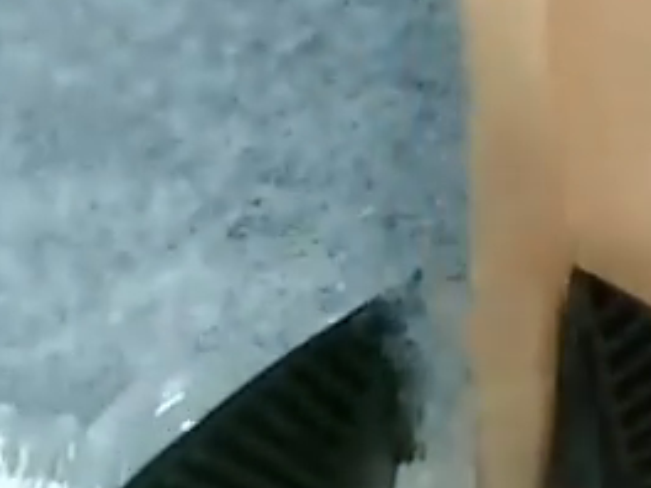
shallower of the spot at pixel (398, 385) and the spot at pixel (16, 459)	the spot at pixel (398, 385)
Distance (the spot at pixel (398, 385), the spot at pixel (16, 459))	0.059 metres
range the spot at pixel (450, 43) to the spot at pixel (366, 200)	0.022 metres
